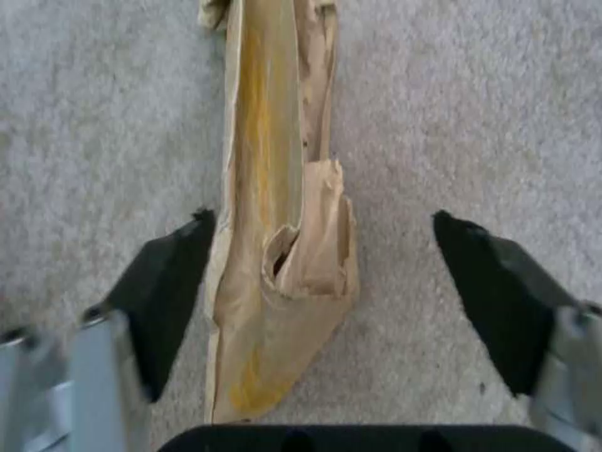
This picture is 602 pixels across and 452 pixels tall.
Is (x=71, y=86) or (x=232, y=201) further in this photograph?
(x=71, y=86)

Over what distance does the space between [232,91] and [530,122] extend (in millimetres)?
161

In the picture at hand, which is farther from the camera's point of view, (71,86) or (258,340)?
(71,86)

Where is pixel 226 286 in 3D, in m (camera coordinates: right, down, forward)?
(-0.033, 0.020, 0.134)

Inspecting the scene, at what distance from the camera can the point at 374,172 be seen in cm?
16.8

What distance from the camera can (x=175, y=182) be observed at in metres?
0.171

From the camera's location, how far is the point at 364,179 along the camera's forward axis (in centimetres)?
16.7

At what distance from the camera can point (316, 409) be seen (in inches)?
6.21

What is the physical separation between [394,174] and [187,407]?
0.477 ft

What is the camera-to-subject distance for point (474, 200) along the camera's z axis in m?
0.165

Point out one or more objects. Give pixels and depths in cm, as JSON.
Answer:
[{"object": "crumpled tan-brown paper wrapper", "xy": [276, 206], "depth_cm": 12.2}]

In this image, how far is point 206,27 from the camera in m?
0.176

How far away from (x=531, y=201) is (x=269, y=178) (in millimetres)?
143

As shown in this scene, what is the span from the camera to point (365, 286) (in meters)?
0.162

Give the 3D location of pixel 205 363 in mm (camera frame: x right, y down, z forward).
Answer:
(-51, 55, 161)

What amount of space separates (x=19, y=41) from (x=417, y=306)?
25.8 centimetres

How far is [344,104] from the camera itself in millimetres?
172
